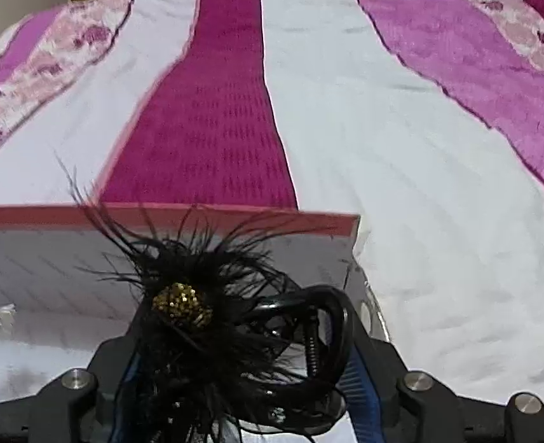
The difference in camera distance, the surface at (495, 24) minus the surface at (231, 338), is 81 centimetres.
Of the surface at (434, 95) and the surface at (171, 231), the one nearer the lens is the surface at (171, 231).
Comparing the surface at (380, 89) and the surface at (122, 349), the more distant object is the surface at (380, 89).
The camera sees the surface at (40, 307) at a depth of 22 centimetres.
The surface at (380, 89) lies at a distance from the surface at (171, 231) of about 47 centimetres.
The surface at (122, 349) and the surface at (40, 307) sit about 18 centimetres from each other.
